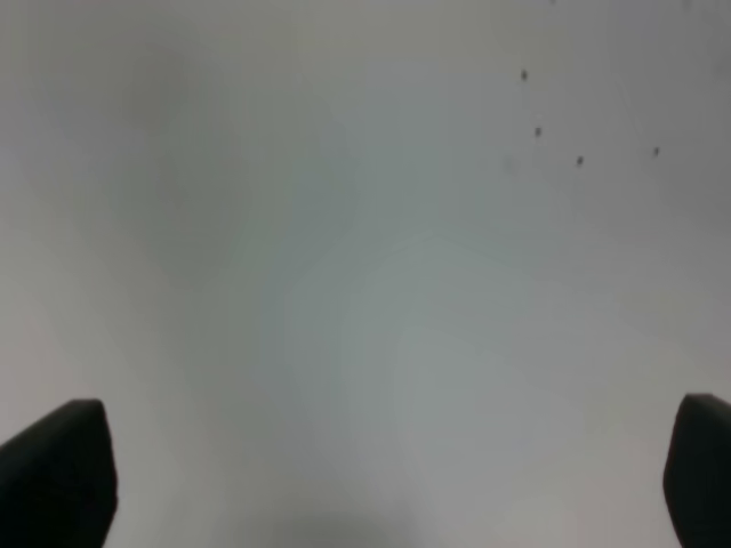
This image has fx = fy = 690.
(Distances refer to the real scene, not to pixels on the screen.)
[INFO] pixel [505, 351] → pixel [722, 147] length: 13.0 cm
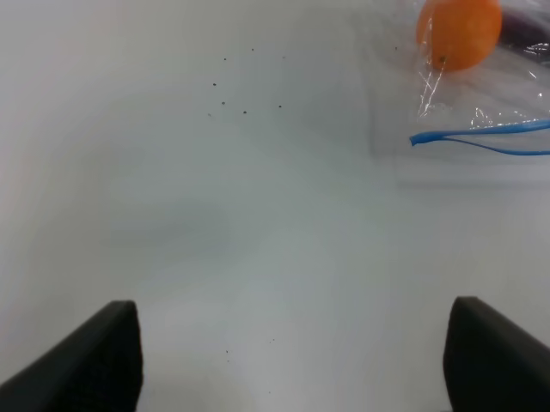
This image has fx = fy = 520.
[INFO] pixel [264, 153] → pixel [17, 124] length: 22.0 cm
